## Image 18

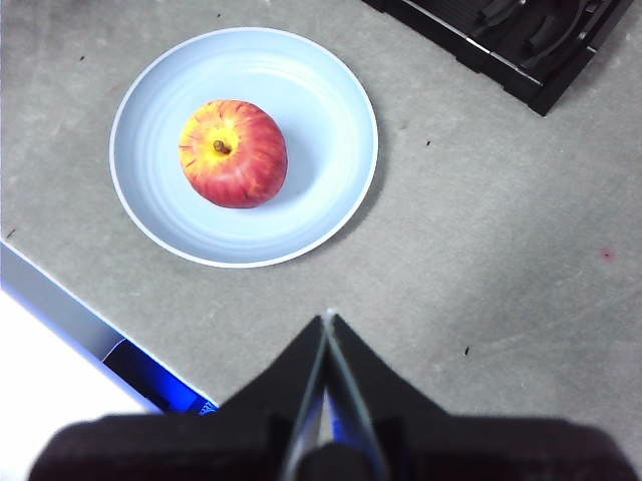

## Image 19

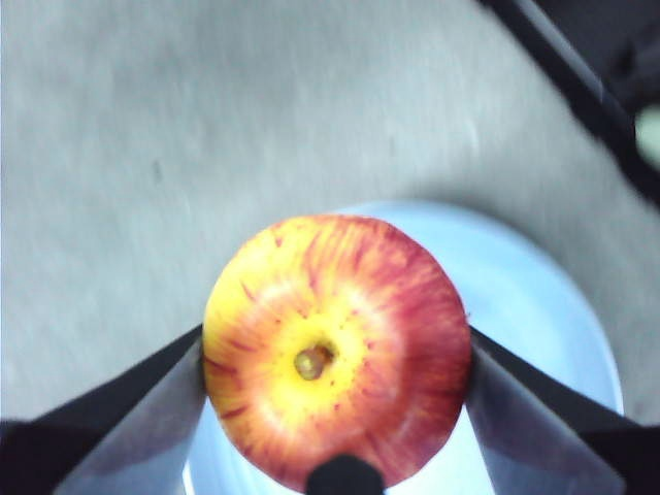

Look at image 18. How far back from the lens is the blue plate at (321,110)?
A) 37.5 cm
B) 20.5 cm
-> A)
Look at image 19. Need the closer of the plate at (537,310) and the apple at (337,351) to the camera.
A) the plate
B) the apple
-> B)
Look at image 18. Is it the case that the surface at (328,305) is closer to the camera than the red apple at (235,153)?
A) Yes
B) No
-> B)
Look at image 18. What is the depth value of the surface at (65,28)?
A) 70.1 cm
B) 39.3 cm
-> B)
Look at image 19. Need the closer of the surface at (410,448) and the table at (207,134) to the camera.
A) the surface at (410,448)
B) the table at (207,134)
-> A)
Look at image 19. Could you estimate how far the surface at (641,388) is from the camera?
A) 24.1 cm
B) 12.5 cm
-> A)
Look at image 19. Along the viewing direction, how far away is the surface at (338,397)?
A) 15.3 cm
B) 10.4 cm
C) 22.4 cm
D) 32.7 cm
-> B)
